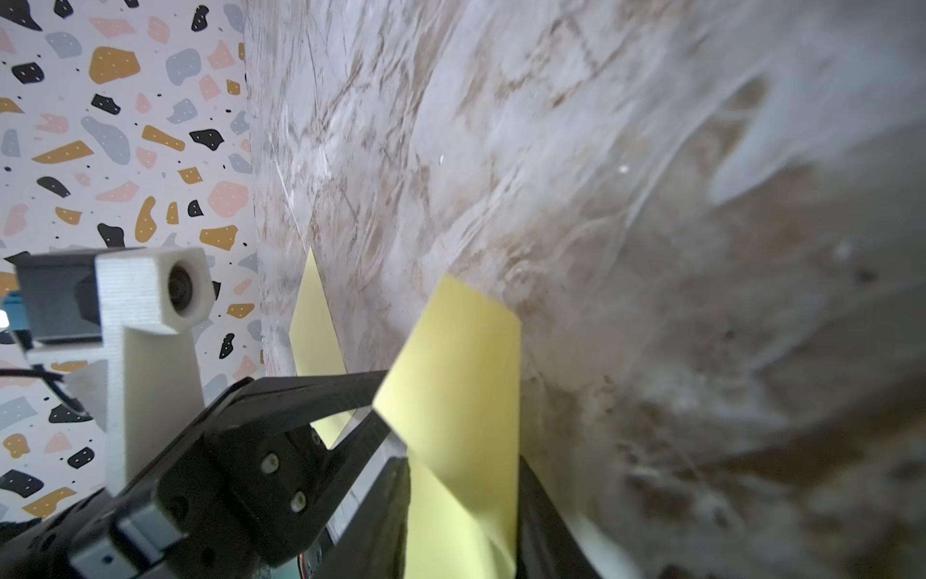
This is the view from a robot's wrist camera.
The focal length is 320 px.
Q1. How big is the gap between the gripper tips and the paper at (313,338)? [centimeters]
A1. Estimated at 24.6 centimeters.

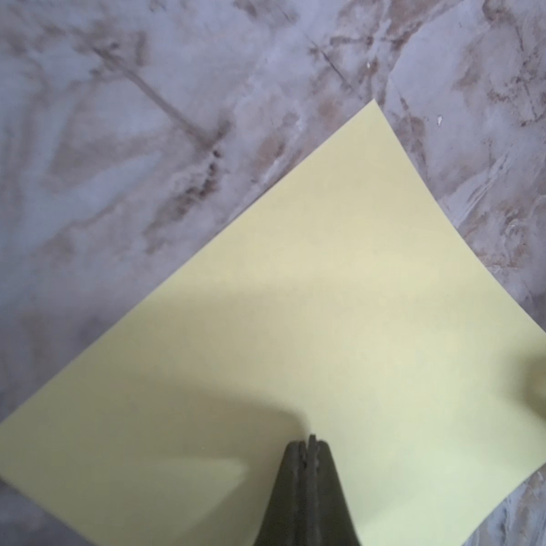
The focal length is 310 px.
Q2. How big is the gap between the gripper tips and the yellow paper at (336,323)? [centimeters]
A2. Estimated at 3.9 centimeters.

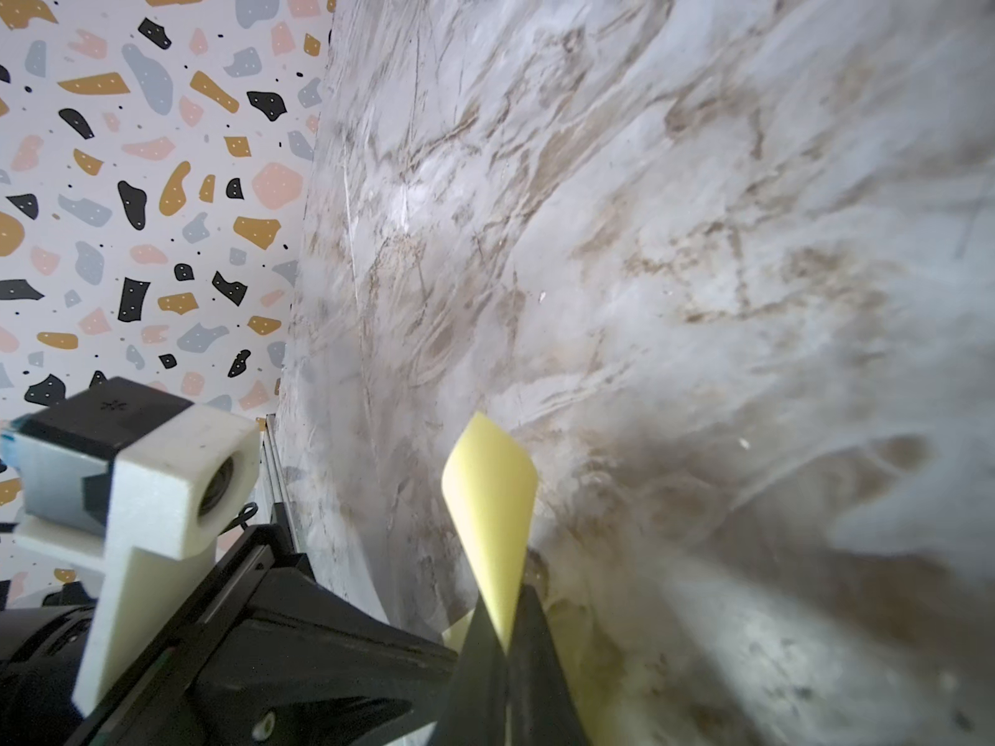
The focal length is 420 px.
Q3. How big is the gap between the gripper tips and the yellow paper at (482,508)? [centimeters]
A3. Estimated at 2.2 centimeters.

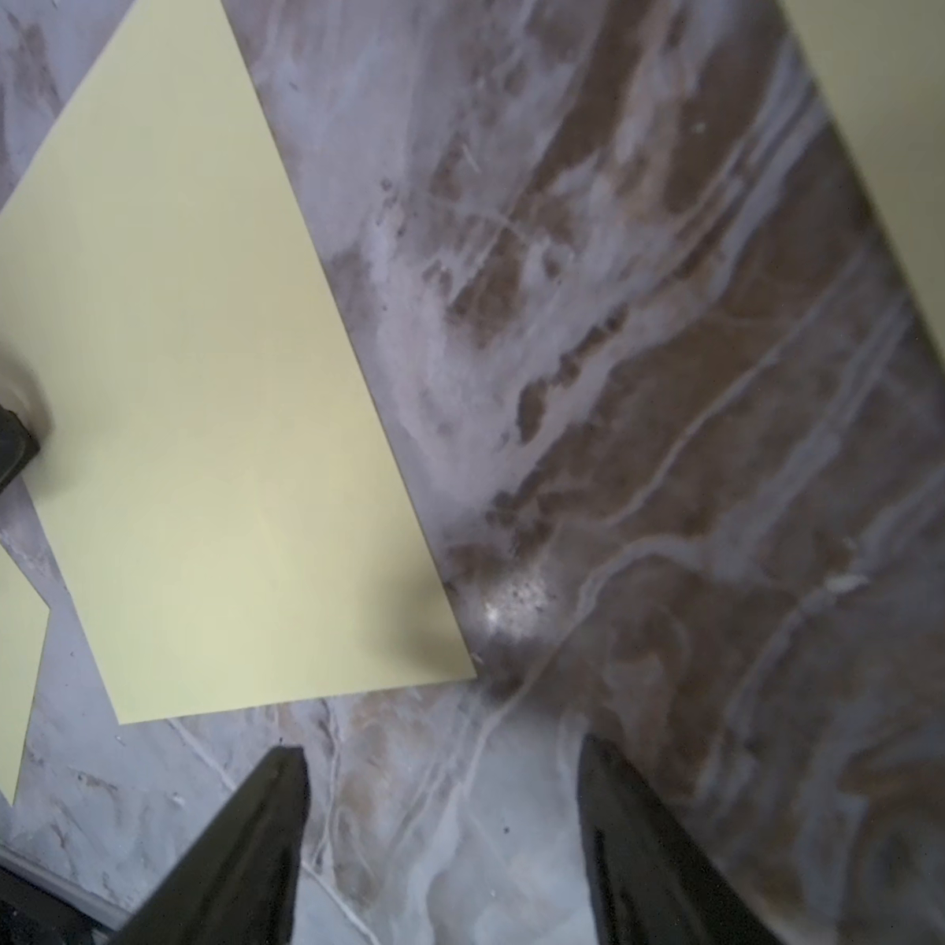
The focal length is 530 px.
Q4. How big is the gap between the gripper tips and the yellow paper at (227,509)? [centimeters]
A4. Estimated at 7.7 centimeters.

